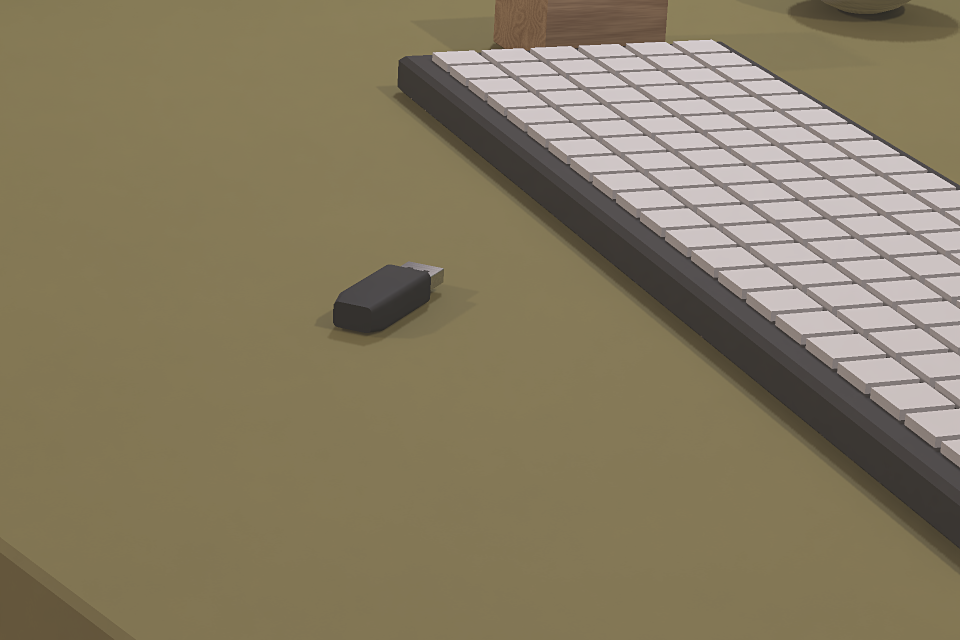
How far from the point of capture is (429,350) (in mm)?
839

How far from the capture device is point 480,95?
40.84 inches

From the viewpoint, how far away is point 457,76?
105.8 cm

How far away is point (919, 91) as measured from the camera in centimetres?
112.9

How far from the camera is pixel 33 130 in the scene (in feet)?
3.352

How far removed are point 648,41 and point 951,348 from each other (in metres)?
0.343

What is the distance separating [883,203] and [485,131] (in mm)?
147

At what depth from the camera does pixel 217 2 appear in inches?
47.39

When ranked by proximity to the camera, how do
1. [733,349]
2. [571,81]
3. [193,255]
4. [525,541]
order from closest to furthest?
1. [525,541]
2. [733,349]
3. [193,255]
4. [571,81]

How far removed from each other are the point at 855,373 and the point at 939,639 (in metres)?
0.126

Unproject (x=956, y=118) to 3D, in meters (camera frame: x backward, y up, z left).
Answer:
(-1.096, 0.074, -0.175)

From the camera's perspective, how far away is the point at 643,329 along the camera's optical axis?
2.835ft

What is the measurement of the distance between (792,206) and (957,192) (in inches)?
2.35

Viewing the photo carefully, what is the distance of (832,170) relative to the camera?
965mm

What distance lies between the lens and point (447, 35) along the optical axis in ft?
3.847

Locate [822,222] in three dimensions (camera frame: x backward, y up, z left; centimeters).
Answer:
(-91.3, 3.0, -10.5)

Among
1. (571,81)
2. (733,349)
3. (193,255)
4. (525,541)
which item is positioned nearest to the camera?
(525,541)

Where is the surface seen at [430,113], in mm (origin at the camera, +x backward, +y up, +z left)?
(-1059, 73, 18)

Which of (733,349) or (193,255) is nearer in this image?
(733,349)

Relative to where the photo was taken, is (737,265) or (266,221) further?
(266,221)

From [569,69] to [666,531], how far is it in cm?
36.7

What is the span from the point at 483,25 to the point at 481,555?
0.511 metres

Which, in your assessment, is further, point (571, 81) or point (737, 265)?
point (571, 81)
